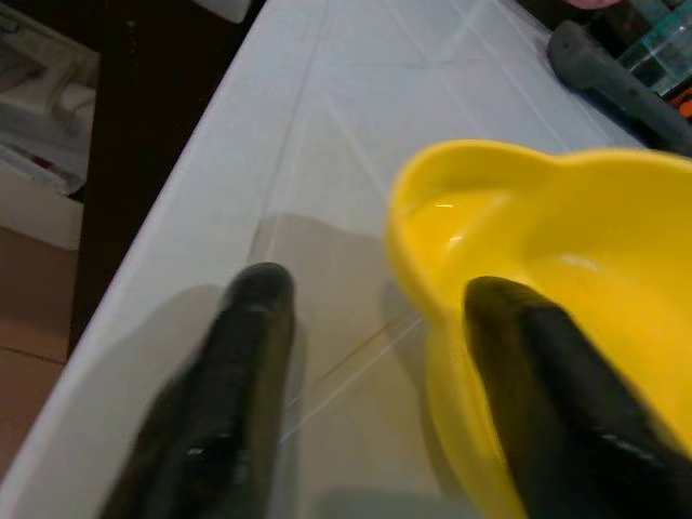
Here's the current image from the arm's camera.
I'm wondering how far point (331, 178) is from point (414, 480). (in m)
Approx. 0.112 m

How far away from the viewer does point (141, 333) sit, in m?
Approx. 0.108 m

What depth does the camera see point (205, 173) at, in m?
Approx. 0.144 m

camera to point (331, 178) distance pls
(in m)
Approx. 0.176 m

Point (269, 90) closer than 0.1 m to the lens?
Nope

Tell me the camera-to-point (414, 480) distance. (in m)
Approx. 0.127 m

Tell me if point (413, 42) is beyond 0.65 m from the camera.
Nope

